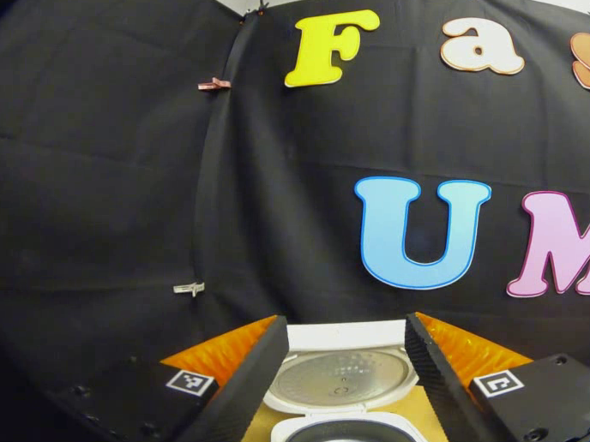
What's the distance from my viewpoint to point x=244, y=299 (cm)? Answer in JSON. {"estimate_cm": 78.9}
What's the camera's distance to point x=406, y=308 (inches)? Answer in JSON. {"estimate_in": 23.2}
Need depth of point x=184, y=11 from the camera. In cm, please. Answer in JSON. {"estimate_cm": 60.9}
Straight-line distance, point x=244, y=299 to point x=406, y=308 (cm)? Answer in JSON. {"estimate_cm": 46.0}
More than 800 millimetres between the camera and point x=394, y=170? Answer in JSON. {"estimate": false}
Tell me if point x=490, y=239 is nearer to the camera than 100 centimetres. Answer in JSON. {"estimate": true}
